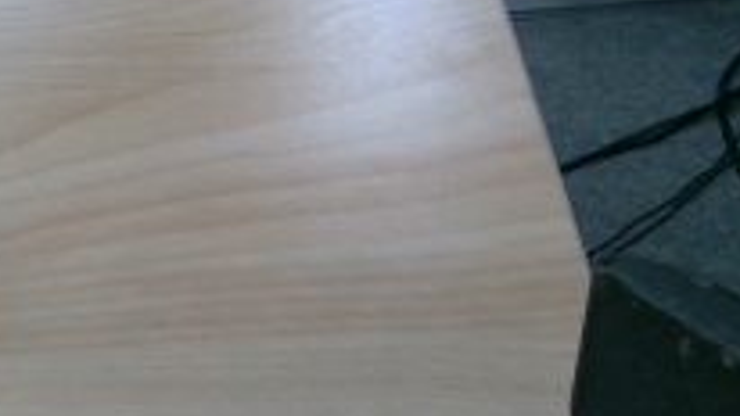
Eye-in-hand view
From this vantage point, how far off is pixel (490, 349) (centimeters)? Spell it out.
Answer:
Fifteen centimetres.
Could you estimate how far pixel (12, 252) is from the camera (centimeters)? Spell it out.
Answer:
Seventeen centimetres.
How far from the camera would you say pixel (5, 102) is (centimeters)? Spell it out.
Answer:
Twenty centimetres.
Okay, pixel (558, 399) versus pixel (235, 127): which one's closer to the camera?
Answer:
Pixel (558, 399).
Depth estimate for pixel (357, 98), please. Report lengths in centimeters. Spell it out.
Answer:
Twenty centimetres.
